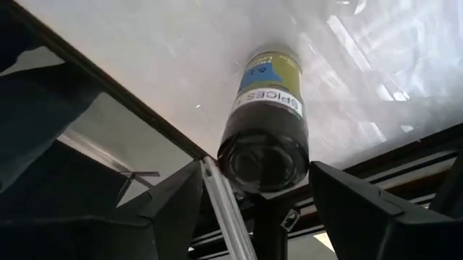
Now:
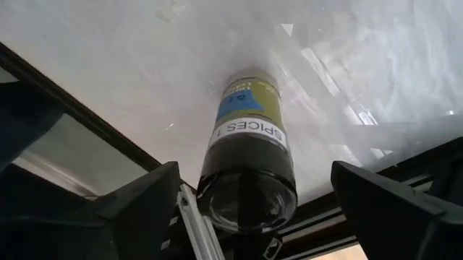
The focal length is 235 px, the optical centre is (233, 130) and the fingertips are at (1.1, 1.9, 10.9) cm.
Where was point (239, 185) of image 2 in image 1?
[255, 147]
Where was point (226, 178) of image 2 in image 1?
[243, 139]
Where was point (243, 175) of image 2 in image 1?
[259, 137]
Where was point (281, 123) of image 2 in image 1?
[299, 94]
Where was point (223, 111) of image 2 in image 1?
[244, 83]
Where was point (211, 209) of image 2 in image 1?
[230, 169]
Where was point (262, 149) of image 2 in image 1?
[277, 115]
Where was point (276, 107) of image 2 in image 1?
[295, 80]
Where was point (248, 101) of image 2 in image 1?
[268, 73]
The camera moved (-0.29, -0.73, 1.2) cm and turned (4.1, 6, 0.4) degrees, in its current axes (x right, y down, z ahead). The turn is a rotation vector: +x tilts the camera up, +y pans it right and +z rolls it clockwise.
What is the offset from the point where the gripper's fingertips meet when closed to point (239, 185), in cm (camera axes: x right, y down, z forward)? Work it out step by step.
Same point in image 1: (255, 147)
Lens distortion: small
Without the rotation = (255, 147) rotated by (-4.1, -6, -0.4) degrees = (231, 164)
Parallax in y = 164 − 185 = -21 px
Pixels from centre = 164 − 130 = 34 px
Depth = (focal length × move down − pixels from centre × move ahead) ÷ parallax = (235 × (-0.73) − 34 × 1.2) ÷ (-21) = (-171.55 − 40.8) ÷ (-21) = -212.35 ÷ (-21) = 10.1 cm
Right of the camera = (x − centre x) × depth ÷ focal length = (239 − 233) × 10.1 ÷ 235 = 0.3 cm
Down from the camera = (y − centre y) × depth ÷ focal length = (185 − 130) × 10.1 ÷ 235 = 2.4 cm
From the fingertips = (right, down, depth) − fingertips = (0.3, 2.4, 10.1) − (1.1, 1.9, 10.9) = (-0.8, 0.5, -0.8) cm
Would the fingertips close on that exact spot? yes
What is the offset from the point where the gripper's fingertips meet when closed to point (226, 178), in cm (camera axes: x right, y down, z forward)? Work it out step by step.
Same point in image 1: (243, 139)
Lens distortion: small
Without the rotation = (243, 139) rotated by (-4.1, -6, -0.4) degrees = (218, 156)
Parallax in y = 156 − 178 = -22 px
Pixels from centre = 156 − 130 = 26 px
Depth = (focal length × move down − pixels from centre × move ahead) ÷ parallax = (235 × (-0.73) − 26 × 1.2) ÷ (-22) = (-171.55 − 31.2) ÷ (-22) = -202.75 ÷ (-22) = 9.2 cm
Right of the camera = (x − centre x) × depth ÷ focal length = (226 − 233) × 9.2 ÷ 235 = -0.3 cm
Down from the camera = (y − centre y) × depth ÷ focal length = (178 − 130) × 9.2 ÷ 235 = 1.9 cm
From the fingertips = (right, down, depth) − fingertips = (-0.3, 1.9, 9.2) − (1.1, 1.9, 10.9) = (-1.4, 0.0, -1.7) cm
Would the fingertips close on that exact spot? yes
